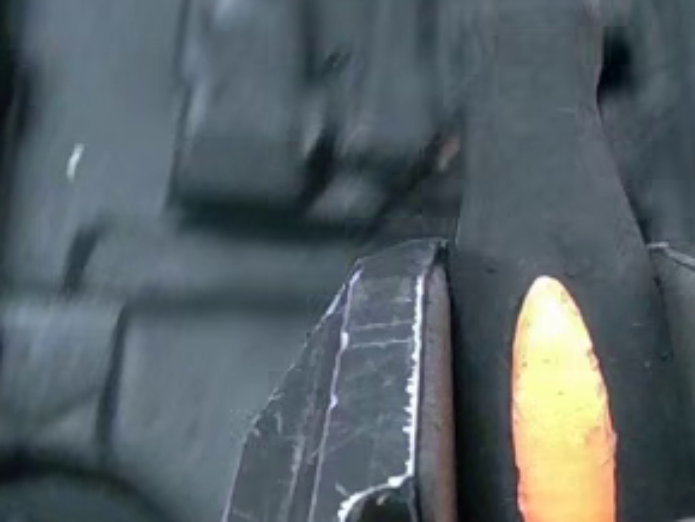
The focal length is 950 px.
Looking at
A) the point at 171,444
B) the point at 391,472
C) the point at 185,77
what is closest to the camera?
the point at 391,472

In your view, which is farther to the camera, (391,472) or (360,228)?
(360,228)

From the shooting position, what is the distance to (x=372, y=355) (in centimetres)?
7.5

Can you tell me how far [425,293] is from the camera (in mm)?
86

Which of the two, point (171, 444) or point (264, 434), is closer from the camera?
point (264, 434)

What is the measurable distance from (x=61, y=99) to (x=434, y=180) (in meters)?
0.068

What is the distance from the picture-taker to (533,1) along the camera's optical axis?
4.14 inches

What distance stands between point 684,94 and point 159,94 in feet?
0.314

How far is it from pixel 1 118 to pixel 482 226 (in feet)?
0.344

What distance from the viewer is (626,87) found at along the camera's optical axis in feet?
0.557

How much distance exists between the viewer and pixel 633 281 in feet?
0.285

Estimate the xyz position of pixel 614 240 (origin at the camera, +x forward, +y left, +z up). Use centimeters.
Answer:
(8.9, -2.6, 0.2)

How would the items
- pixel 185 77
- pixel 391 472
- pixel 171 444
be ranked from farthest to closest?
1. pixel 185 77
2. pixel 171 444
3. pixel 391 472

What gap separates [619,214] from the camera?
92mm

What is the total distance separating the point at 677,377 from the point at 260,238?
3.67 inches

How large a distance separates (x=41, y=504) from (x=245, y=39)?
8.2 centimetres

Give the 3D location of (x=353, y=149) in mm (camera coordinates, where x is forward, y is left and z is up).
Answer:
(161, -1, 19)

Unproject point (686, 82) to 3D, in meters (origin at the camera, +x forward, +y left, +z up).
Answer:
(0.166, -0.062, 0.033)

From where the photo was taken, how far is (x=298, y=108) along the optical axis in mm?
163

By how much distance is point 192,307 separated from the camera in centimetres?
14.9

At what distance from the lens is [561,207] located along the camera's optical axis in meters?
0.091

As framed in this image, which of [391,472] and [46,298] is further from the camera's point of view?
[46,298]
